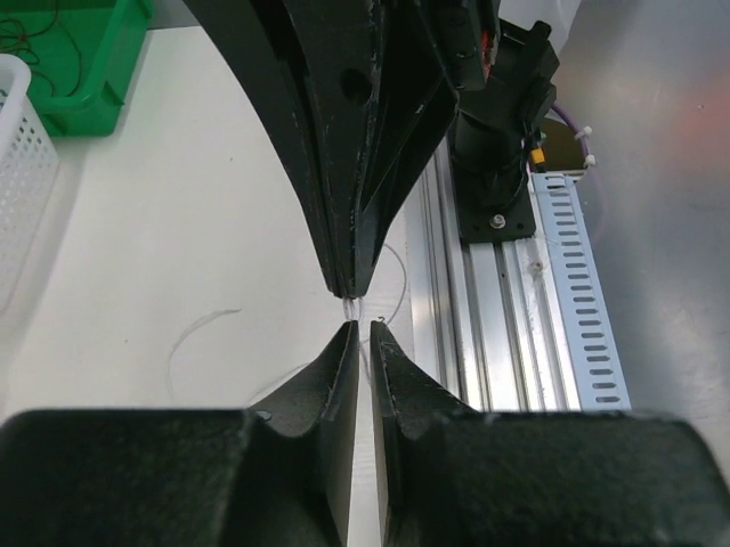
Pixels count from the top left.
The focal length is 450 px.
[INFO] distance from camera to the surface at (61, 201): 0.468m.
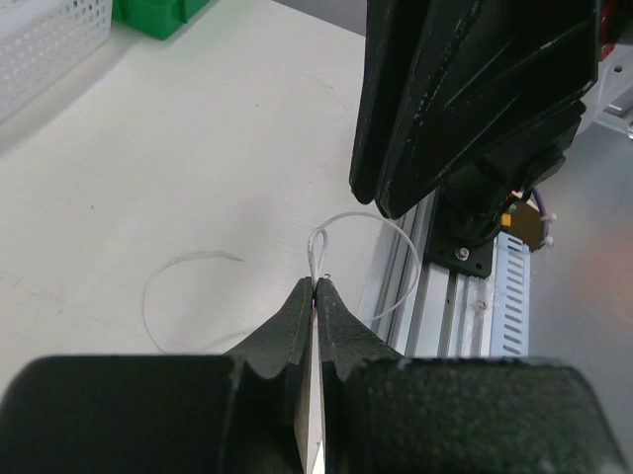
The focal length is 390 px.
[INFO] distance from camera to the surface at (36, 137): 0.370m.
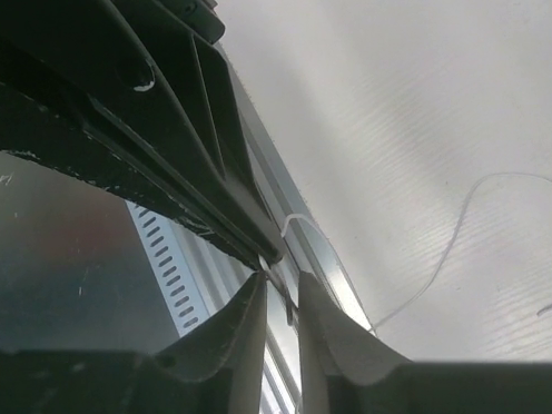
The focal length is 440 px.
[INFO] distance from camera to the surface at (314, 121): 0.377m.
